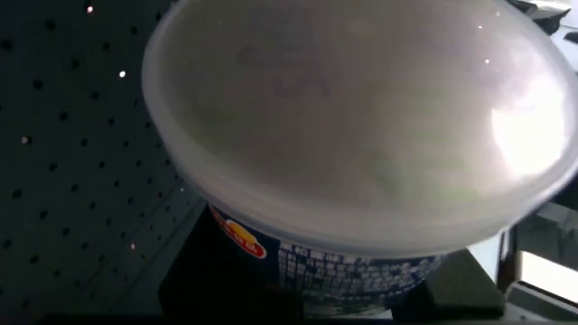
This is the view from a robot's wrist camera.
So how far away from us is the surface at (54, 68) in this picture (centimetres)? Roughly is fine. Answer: 18 centimetres
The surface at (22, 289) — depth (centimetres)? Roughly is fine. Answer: 20 centimetres
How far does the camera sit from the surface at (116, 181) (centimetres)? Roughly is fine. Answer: 25 centimetres
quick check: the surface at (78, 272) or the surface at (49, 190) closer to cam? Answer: the surface at (49, 190)
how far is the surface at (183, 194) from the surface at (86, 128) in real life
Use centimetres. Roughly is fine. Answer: 14 centimetres
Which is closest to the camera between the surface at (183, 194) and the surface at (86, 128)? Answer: the surface at (86, 128)
